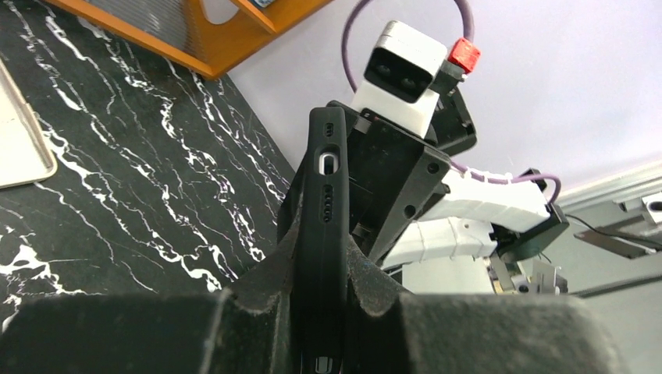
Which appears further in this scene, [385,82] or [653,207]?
[653,207]

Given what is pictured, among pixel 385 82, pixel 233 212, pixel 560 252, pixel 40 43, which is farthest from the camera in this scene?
pixel 560 252

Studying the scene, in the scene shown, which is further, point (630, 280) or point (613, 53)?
point (630, 280)

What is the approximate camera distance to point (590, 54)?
59.4cm

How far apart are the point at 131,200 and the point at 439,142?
328mm

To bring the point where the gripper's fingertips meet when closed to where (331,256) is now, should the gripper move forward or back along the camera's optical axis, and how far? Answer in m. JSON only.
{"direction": "back", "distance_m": 0.073}

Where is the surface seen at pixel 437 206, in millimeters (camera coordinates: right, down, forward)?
(131, 18, 392)

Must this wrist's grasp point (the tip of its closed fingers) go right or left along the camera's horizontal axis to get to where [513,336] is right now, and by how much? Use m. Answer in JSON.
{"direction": "right", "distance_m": 0.020}

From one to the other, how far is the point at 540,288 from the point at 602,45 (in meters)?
0.530

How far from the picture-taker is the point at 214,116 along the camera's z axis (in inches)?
22.48

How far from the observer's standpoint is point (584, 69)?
60.8cm

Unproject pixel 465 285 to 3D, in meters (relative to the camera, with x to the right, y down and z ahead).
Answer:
(1.190, 0.807, 2.839)

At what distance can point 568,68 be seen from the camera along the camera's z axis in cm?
61.1

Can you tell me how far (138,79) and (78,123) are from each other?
0.127m

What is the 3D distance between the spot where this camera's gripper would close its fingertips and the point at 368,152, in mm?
97

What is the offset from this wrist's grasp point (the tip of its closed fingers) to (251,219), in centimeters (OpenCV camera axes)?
(-11.7, 3.0, 40.4)

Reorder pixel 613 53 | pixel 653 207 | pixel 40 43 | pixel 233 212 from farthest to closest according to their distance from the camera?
pixel 653 207
pixel 613 53
pixel 233 212
pixel 40 43

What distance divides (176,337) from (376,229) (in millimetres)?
198

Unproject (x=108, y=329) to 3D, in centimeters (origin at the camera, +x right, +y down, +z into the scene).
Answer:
(-2.1, 1.3, 3.2)

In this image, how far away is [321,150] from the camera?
9.6cm

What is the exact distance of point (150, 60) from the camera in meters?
0.484

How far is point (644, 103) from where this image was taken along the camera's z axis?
62.3 centimetres

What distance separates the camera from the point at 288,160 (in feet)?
2.540

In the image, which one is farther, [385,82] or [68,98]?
[68,98]

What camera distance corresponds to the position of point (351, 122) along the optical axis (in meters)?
0.220

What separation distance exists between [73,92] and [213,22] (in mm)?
299

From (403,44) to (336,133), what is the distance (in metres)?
0.130
